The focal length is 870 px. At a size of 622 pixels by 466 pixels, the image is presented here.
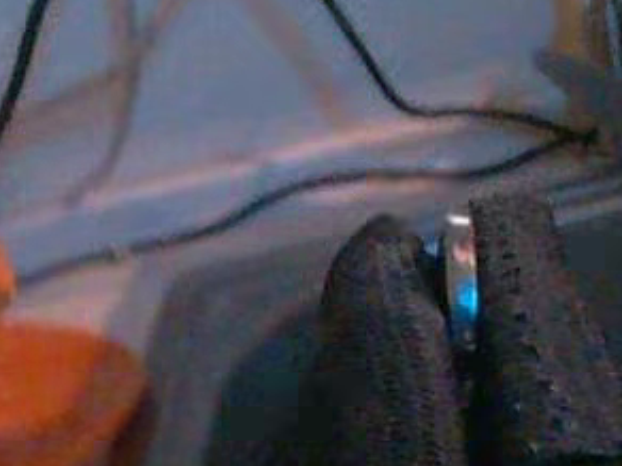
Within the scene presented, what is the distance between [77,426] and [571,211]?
0.260m

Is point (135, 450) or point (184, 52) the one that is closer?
point (135, 450)

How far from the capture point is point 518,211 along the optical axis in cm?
9.2

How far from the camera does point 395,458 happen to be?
0.062 metres

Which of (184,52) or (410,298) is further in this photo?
(184,52)

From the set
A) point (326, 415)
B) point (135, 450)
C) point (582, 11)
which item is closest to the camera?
point (326, 415)

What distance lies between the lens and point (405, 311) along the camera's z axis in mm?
76

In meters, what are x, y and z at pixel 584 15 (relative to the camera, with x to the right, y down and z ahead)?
(0.151, -0.120, 0.461)

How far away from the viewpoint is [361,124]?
0.514 metres

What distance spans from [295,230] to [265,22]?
120mm

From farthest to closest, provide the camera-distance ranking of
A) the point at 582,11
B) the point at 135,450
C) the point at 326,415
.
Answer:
the point at 582,11
the point at 135,450
the point at 326,415

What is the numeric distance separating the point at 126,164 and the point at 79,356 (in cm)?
16.3

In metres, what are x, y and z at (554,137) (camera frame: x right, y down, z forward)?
(0.145, -0.057, 0.503)

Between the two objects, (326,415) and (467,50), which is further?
(467,50)

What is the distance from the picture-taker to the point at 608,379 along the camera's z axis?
6.6 cm

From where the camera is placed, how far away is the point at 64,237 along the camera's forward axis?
51.7 cm

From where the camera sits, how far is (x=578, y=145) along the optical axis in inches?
19.53

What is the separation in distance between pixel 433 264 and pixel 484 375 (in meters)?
0.018

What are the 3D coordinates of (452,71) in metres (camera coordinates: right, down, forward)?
(0.084, -0.096, 0.506)

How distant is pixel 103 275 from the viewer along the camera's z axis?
497mm

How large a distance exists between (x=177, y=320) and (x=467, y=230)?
0.348 metres

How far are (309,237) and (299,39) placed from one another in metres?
0.116

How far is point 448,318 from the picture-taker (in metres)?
0.077
